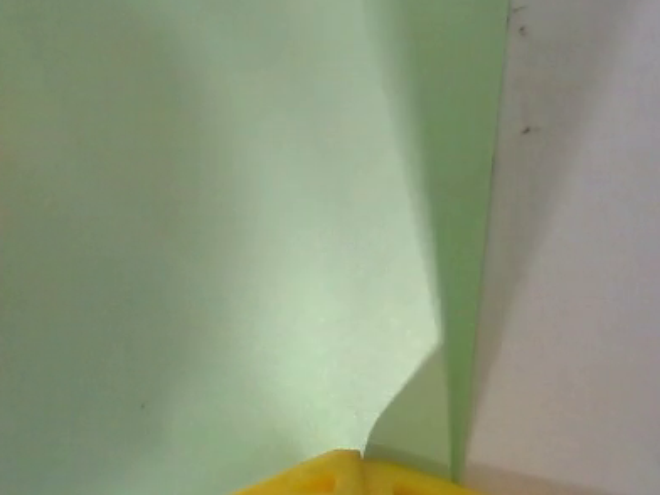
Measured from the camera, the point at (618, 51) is 59 millimetres away.
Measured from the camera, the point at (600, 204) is 62 millimetres away.
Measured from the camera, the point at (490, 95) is 66 millimetres away.
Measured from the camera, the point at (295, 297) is 83 millimetres away.
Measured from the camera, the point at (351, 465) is 84 millimetres away.
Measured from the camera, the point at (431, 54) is 68 millimetres away.
